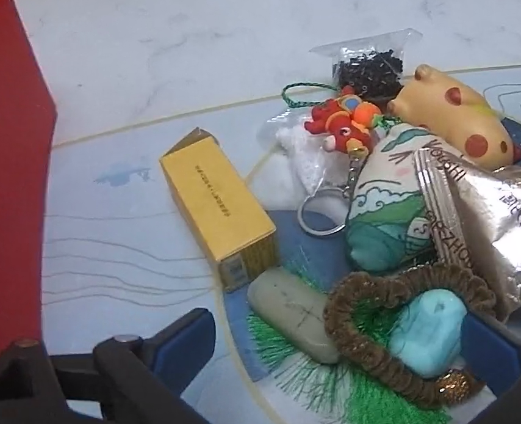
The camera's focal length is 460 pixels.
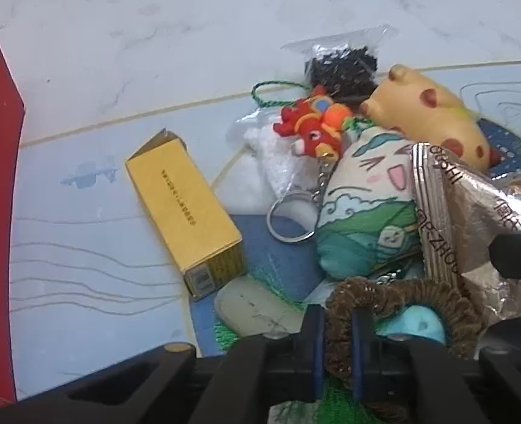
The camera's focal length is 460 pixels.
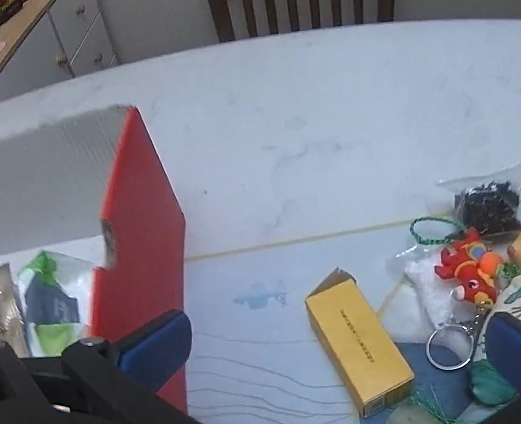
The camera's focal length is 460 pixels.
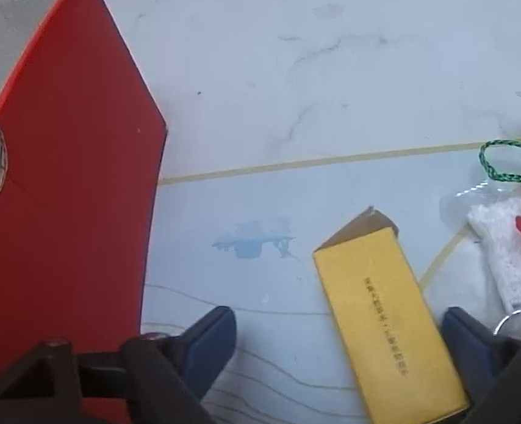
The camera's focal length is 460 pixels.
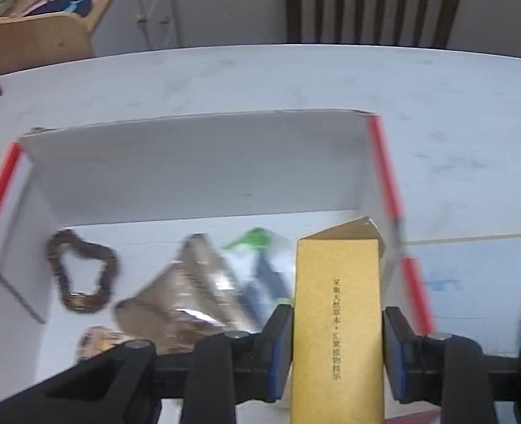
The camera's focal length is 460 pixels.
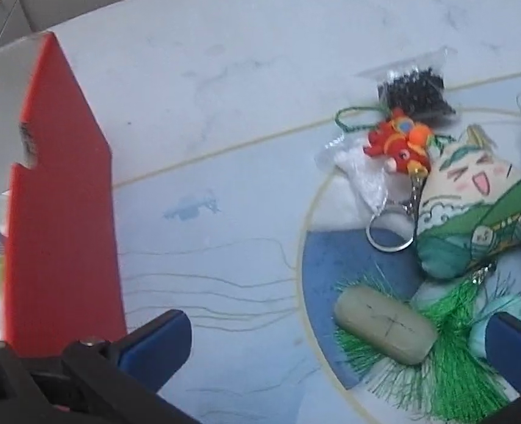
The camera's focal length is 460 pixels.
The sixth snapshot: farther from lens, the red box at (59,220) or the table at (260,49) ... table
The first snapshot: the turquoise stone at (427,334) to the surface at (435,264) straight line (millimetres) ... 31
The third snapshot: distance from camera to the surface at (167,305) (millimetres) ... 266
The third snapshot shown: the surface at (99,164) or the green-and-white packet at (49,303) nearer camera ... green-and-white packet at (49,303)
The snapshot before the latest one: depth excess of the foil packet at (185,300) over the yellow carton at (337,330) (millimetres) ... 148
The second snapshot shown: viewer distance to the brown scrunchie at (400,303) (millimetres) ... 161
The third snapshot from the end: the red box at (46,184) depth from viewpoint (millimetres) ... 143
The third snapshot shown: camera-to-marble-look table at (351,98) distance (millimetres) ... 412
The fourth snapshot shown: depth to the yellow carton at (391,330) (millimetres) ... 136
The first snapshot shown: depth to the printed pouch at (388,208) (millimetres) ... 197
